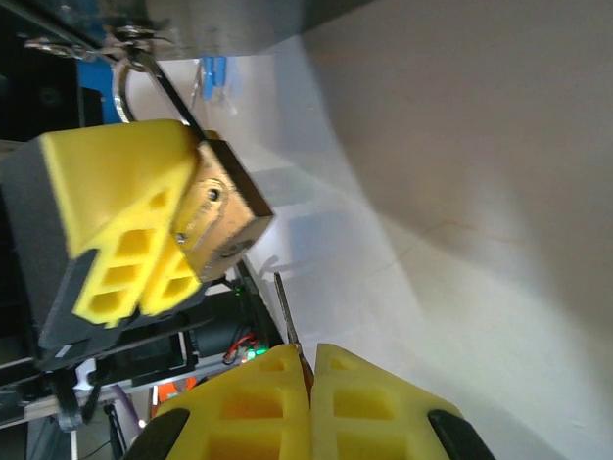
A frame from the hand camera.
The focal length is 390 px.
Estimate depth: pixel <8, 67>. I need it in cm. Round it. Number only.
14
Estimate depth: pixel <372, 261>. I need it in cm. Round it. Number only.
12
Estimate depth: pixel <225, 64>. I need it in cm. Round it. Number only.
32
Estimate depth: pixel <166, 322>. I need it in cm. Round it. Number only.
16
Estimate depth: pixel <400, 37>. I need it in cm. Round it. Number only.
8
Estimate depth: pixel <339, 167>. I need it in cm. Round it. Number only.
13
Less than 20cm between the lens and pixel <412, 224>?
yep
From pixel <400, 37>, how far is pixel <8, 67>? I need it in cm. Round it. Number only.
15
